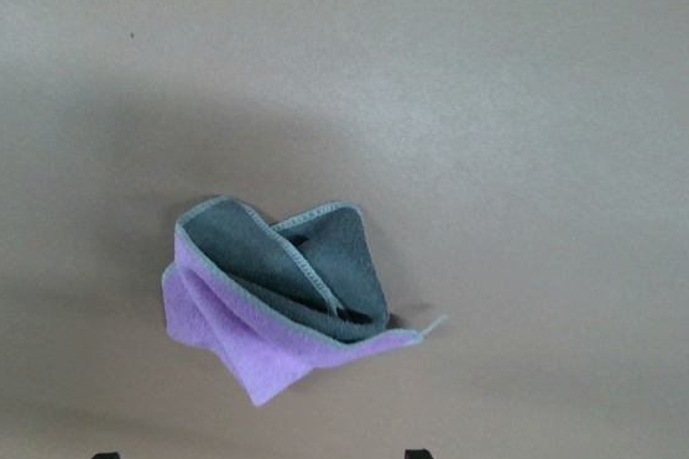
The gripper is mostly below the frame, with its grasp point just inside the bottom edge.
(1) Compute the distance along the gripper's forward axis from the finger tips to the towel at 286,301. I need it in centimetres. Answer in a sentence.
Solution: Along the tool axis, the towel at 286,301 sits beyond the tool tip by 10.1 centimetres.
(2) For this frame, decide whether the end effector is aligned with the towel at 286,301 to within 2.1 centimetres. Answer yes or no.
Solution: No.
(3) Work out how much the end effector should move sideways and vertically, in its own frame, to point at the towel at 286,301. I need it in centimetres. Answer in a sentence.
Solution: Aligning the claw with the towel at 286,301 in the gripper's own frame takes 0.6 centimetres right and 3.8 centimetres up.
